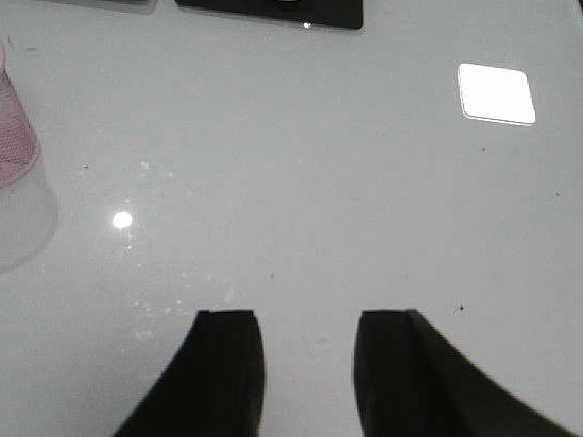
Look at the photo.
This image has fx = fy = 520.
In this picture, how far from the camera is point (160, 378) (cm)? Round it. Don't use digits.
nine centimetres
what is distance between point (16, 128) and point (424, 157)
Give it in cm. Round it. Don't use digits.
thirty-five centimetres
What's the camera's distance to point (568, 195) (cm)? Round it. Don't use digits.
forty-eight centimetres
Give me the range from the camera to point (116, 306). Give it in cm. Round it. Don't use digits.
thirty-eight centimetres
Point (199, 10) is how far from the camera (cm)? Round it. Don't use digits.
fifty-seven centimetres
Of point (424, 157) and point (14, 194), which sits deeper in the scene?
point (424, 157)
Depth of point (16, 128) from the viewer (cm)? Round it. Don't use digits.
forty centimetres
